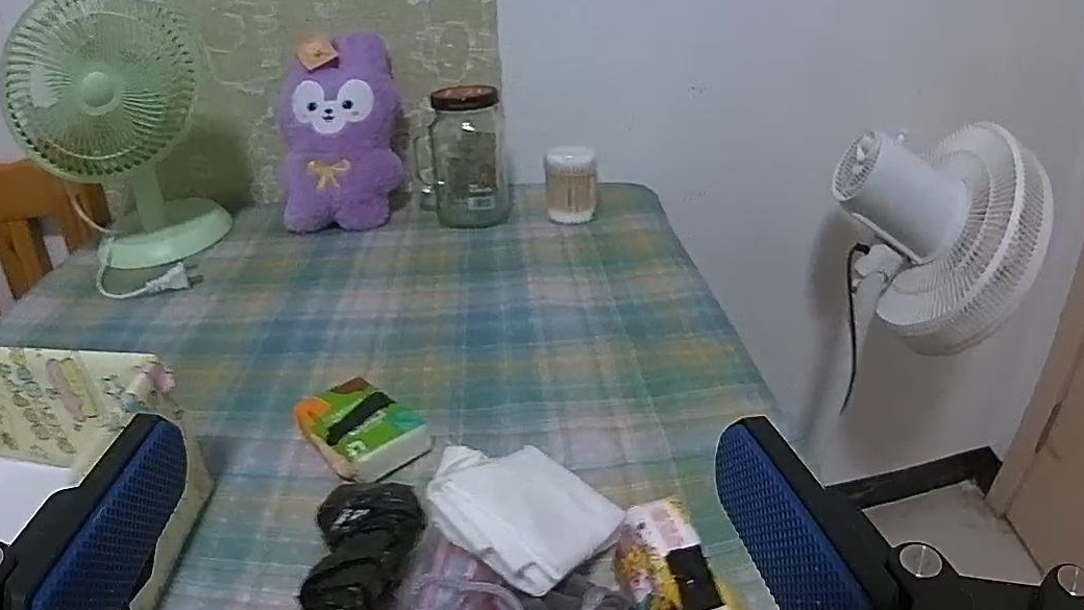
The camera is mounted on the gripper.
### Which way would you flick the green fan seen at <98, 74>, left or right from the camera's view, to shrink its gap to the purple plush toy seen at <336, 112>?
right

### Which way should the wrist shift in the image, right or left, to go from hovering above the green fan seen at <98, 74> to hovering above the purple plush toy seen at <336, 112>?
right

